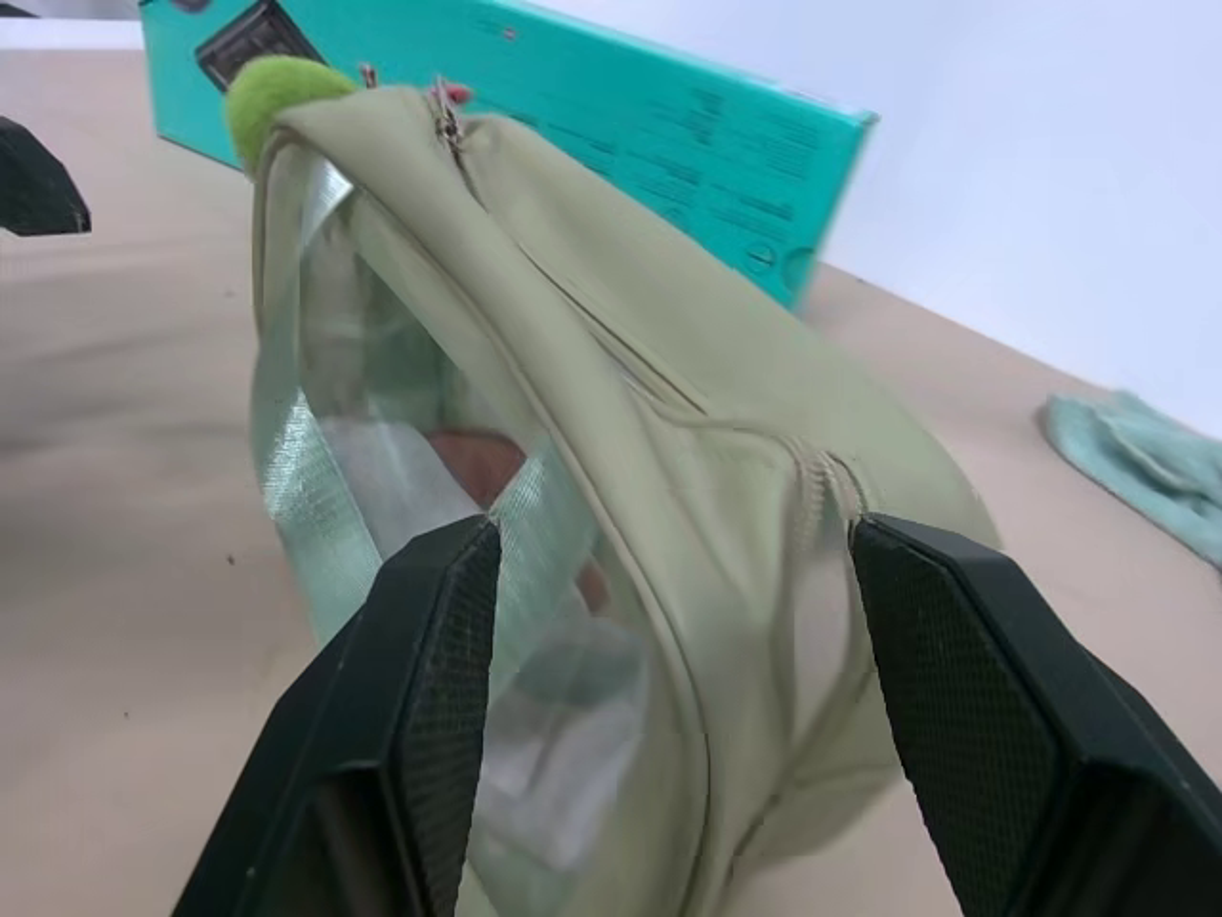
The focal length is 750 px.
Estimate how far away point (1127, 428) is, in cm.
46.0
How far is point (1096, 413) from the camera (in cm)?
46.9
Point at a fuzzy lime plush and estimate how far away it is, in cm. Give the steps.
Location: (273, 85)
Edges: (232, 133), (318, 63)
Apparent size = sqrt((318 - 232)^2 + (133 - 63)^2) = 111 px
Physical size: about 3.3 cm
Depth = focal length * physical size / apparent size = 750 * 3.3 / 111 = 22.3 cm
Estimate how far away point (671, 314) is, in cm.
15.5
